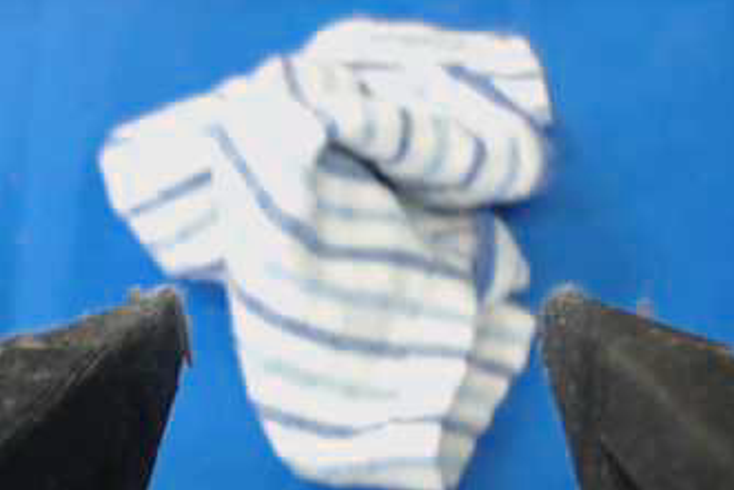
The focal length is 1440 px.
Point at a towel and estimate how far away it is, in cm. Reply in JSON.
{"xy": [327, 187], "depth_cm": 40.1}
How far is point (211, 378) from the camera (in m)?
0.436
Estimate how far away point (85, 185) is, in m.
0.497
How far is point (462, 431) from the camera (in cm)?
41.7
